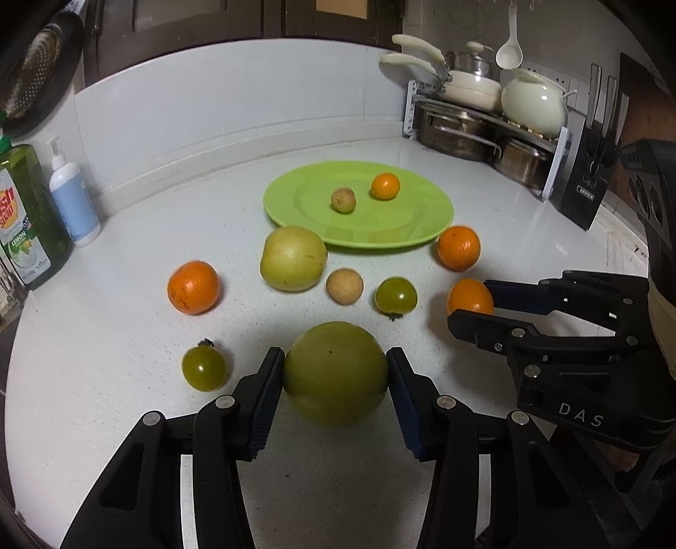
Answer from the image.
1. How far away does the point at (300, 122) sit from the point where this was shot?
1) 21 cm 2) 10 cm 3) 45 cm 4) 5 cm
3) 45 cm
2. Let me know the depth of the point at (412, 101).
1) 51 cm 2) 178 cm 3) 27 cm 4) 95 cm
1) 51 cm
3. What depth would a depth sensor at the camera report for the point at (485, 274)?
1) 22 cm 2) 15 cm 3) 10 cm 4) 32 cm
1) 22 cm
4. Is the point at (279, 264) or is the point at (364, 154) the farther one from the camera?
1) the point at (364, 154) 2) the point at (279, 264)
1) the point at (364, 154)
